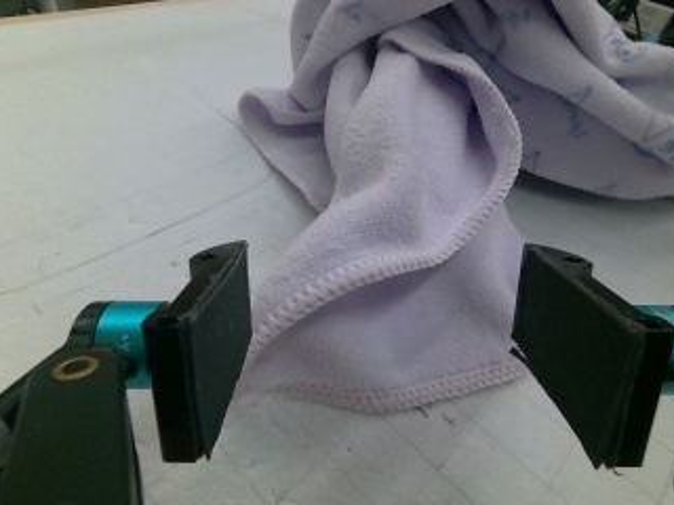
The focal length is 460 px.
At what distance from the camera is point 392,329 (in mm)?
137

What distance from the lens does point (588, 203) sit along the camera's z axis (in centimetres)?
23.3

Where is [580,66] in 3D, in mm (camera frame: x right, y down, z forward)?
(95, -73, 177)

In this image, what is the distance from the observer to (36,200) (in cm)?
17.9

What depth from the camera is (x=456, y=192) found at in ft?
0.48

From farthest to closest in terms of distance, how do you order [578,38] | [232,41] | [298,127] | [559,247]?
[232,41] > [298,127] > [559,247] > [578,38]

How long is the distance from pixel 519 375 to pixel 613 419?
71mm

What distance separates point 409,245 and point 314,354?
0.135ft

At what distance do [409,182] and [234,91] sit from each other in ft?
0.56

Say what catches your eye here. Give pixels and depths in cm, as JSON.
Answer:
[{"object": "towel", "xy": [420, 261], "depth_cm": 12.8}]

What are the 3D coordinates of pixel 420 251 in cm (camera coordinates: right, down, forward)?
(2.4, 0.0, 13.0)

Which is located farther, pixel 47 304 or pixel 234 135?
pixel 234 135

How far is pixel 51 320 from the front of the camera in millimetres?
141

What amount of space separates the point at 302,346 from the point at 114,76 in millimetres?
220

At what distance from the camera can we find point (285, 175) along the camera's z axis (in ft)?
0.70

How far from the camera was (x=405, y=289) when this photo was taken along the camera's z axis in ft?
0.45

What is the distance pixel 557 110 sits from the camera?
0.20 m

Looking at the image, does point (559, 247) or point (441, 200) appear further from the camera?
point (559, 247)
